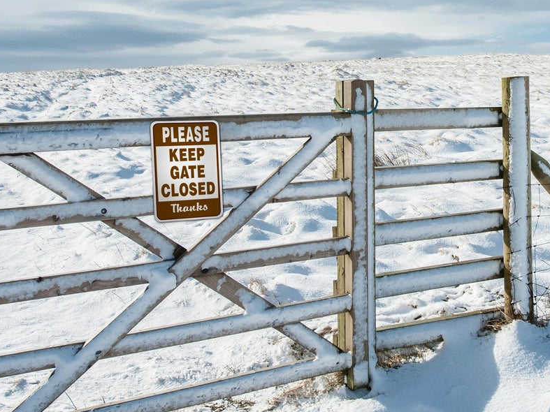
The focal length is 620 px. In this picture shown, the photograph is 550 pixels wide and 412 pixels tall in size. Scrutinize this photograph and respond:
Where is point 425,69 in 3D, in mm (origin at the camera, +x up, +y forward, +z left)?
(4547, 20271, -5025)

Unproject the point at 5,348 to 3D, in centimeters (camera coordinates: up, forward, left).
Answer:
(-101, 445, 192)

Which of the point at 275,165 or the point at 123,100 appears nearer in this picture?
the point at 275,165

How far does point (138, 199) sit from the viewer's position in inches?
115

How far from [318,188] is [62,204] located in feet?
4.31

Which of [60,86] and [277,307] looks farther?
[60,86]

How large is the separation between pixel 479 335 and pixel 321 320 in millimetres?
1118

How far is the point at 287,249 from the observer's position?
131 inches

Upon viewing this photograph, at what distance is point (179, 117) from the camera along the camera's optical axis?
298 centimetres

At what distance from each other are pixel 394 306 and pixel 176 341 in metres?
2.06

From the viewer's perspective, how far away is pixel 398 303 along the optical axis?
4681mm

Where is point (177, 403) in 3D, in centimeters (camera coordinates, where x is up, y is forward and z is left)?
(-100, 316, 50)

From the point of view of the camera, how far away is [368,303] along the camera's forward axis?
355 cm

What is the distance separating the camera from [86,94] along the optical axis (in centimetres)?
1533

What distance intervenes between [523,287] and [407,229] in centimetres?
93

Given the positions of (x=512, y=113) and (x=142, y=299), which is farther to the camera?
(x=512, y=113)

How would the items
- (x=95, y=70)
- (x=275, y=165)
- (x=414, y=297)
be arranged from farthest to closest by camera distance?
(x=95, y=70) > (x=275, y=165) > (x=414, y=297)

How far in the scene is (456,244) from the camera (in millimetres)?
5710

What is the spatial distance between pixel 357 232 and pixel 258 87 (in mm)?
13115

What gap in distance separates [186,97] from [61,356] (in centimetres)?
1247

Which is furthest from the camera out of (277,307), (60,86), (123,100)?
(60,86)

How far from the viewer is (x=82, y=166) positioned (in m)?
8.85

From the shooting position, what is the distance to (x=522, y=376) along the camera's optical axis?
3.51 meters
